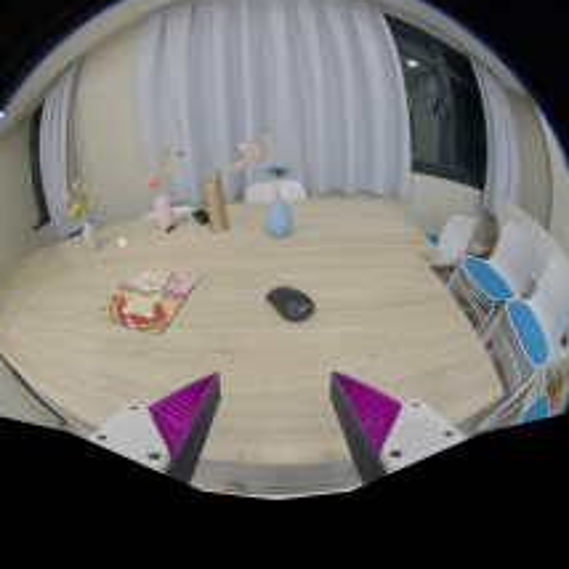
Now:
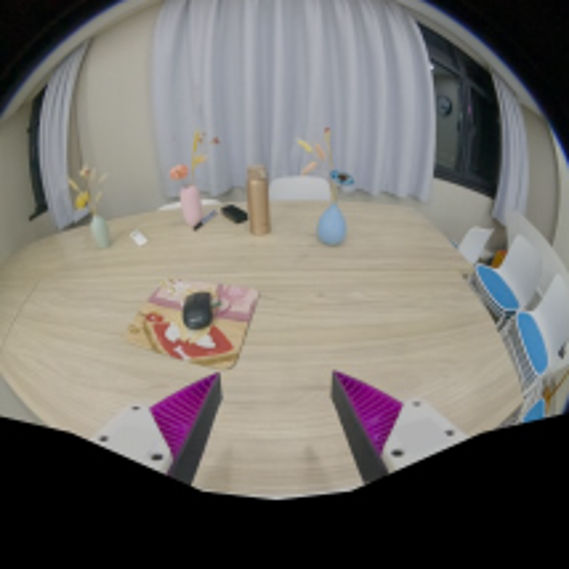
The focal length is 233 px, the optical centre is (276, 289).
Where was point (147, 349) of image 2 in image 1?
[108, 321]
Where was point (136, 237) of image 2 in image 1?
[120, 241]
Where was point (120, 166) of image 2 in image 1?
[114, 179]
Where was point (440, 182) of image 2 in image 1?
[422, 177]
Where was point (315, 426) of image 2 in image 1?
hidden
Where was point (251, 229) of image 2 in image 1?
[211, 228]
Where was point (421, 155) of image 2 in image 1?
[397, 150]
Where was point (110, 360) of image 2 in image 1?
[82, 330]
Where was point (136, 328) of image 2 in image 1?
[104, 307]
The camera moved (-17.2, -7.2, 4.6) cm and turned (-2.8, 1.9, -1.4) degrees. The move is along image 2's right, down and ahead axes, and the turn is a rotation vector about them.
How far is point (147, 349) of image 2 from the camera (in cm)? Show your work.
Match in image 1: (108, 321)
Lens distortion: too large to triangulate
Depth: about 39.1 cm
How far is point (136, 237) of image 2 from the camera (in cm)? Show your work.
Match in image 1: (120, 241)
Lens distortion: too large to triangulate
Depth: about 71.8 cm
